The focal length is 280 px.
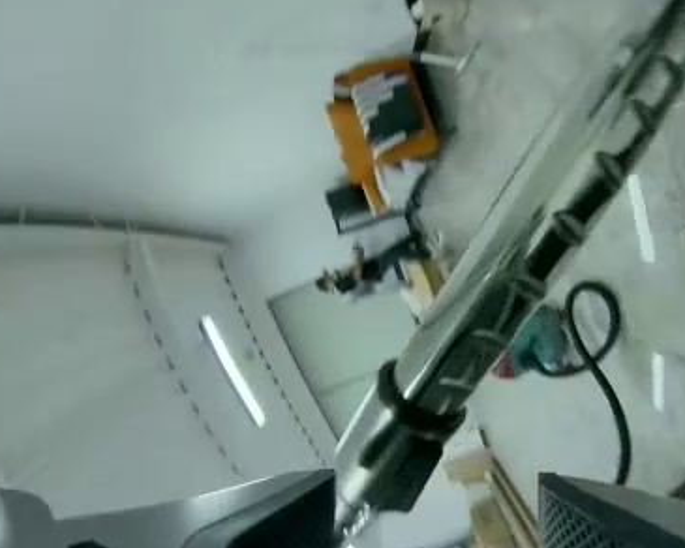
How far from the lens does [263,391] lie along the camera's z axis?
387.4 centimetres

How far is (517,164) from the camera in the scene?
1194 mm

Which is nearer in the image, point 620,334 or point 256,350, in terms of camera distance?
point 620,334

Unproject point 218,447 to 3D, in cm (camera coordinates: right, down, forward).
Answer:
(-132.0, 161.5, 250.8)

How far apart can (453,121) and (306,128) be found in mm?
1217

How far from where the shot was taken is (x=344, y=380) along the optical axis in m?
4.572

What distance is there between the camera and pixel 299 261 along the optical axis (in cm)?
451.6

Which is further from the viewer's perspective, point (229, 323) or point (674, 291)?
point (229, 323)

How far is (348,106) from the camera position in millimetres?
1949

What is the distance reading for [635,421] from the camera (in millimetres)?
643

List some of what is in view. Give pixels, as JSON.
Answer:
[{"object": "wand", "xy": [575, 197]}]

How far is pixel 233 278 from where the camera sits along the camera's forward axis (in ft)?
15.182

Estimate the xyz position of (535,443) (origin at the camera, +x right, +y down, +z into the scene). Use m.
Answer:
(1.661, 1.476, 1.812)

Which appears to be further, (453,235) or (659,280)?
(453,235)

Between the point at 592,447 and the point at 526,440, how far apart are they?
4.295 ft

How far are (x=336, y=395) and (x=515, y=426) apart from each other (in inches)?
119.00

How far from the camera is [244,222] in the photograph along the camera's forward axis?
13.491 ft

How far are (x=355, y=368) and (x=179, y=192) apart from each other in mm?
3455
